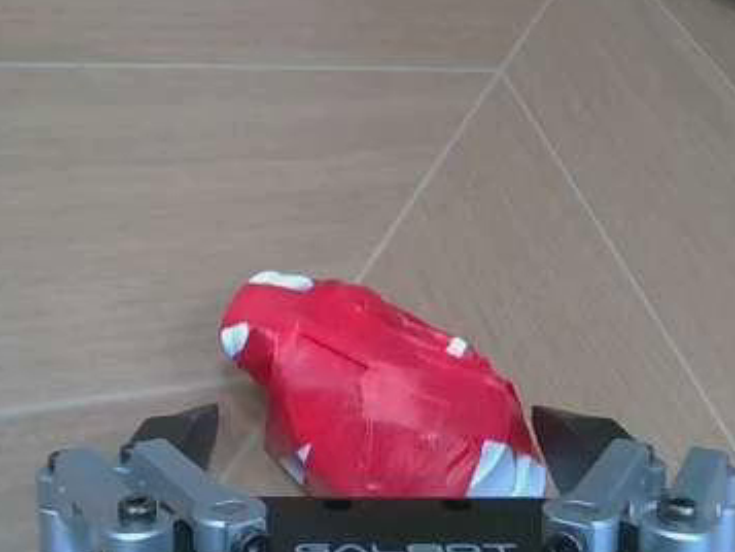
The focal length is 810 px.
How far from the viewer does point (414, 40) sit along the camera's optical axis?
0.36 meters

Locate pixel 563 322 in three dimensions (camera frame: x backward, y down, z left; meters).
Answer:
(-0.278, 0.016, -0.066)

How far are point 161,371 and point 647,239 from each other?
195 millimetres

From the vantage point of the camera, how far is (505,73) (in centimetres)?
36.4

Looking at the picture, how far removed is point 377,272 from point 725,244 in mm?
153

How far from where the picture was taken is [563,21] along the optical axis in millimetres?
406

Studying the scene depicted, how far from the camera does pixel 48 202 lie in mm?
247

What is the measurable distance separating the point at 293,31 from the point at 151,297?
0.15 metres

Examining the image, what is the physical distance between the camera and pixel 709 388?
277mm

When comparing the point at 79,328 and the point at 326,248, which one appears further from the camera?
the point at 326,248

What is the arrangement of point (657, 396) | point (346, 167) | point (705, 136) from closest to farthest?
1. point (657, 396)
2. point (346, 167)
3. point (705, 136)

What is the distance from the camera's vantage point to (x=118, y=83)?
0.953ft

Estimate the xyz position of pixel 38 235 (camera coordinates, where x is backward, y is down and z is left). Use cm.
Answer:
(-23.8, -1.2, 9.9)

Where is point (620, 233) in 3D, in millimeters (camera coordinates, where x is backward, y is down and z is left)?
(-314, -16, -98)

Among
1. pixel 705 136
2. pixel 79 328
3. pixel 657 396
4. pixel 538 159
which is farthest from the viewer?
pixel 705 136

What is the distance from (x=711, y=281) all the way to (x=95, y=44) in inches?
9.91

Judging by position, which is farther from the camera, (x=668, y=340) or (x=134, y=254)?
(x=668, y=340)

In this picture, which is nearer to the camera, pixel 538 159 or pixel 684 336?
pixel 684 336

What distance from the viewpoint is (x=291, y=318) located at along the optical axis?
0.654 ft

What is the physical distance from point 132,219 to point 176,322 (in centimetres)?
4.1

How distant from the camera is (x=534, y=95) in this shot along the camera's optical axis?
14.17 inches

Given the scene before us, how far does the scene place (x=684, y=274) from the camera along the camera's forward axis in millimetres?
309

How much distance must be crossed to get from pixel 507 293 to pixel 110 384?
13.5 cm
